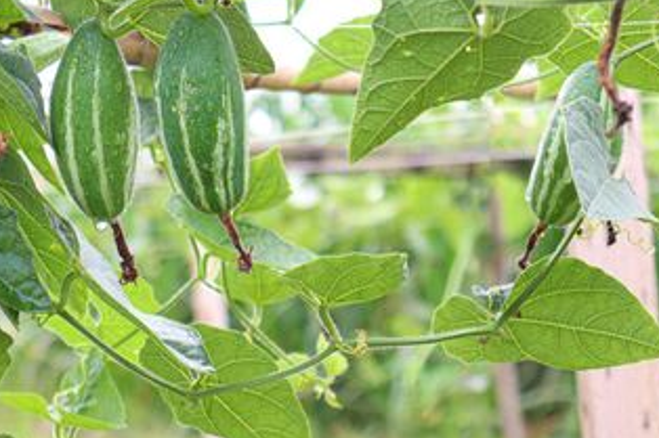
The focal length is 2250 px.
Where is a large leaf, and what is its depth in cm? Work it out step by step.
Location: (561, 323)
Opposite edges: (435, 323), (657, 323)
Span in pixels = 657 − 435 = 222 px
Real span ≈ 8.6 cm
Distance from the camera = focal length × real span / span in pixels = 2250 × 8.6 / 222 = 87.2 cm
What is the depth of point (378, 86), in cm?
81.4
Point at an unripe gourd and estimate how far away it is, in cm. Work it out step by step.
Location: (97, 130)
Opposite edges: (84, 24), (126, 281)
Span in pixels = √((126 − 84)² + (281 − 24)²) = 260 px
Real span ≈ 8.9 cm
Distance from the camera = focal length × real span / span in pixels = 2250 × 8.9 / 260 = 77.0 cm
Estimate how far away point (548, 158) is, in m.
0.793
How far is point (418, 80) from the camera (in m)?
0.818
